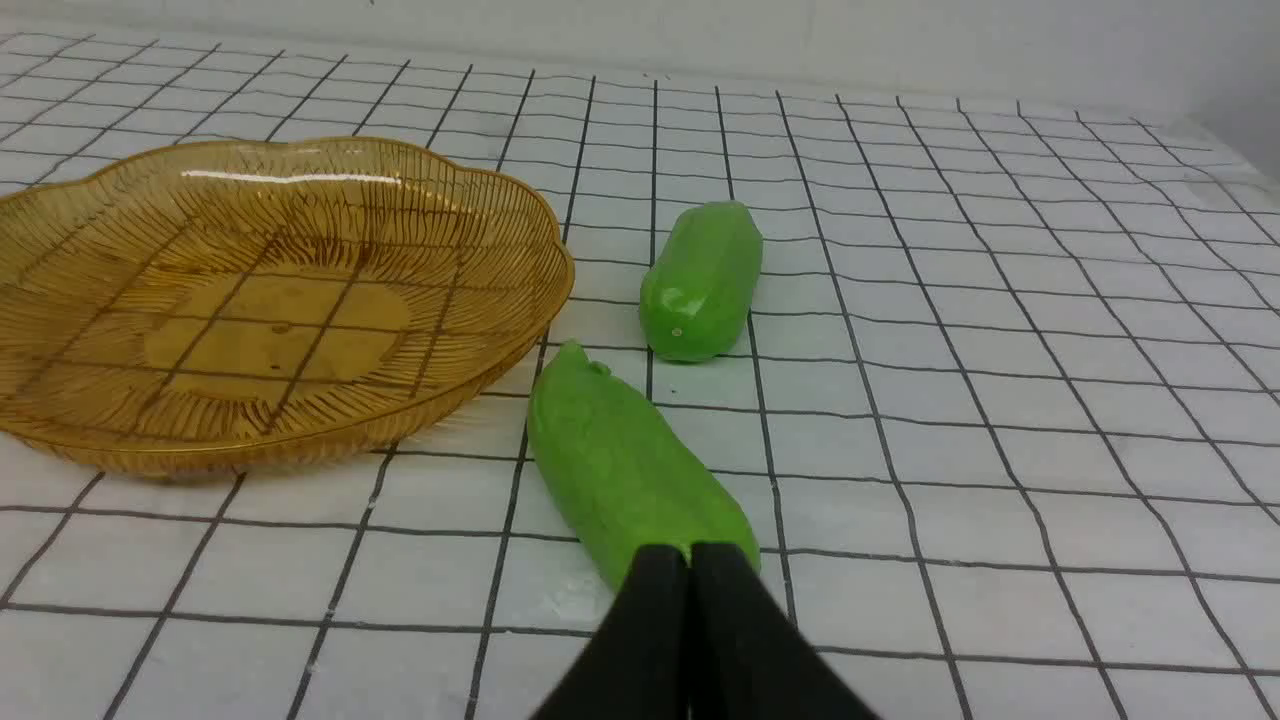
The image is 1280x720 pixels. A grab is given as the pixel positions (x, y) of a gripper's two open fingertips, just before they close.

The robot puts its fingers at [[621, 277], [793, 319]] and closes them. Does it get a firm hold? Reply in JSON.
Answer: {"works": true}

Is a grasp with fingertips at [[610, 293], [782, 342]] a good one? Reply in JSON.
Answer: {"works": true}

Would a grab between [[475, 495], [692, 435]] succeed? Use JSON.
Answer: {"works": true}

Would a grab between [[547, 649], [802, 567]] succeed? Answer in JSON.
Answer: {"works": false, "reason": "slips"}

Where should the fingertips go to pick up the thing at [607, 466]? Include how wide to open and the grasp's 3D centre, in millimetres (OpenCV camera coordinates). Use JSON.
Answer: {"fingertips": [[503, 551], [737, 484]], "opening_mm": 88, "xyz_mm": [-11, 48, 311]}

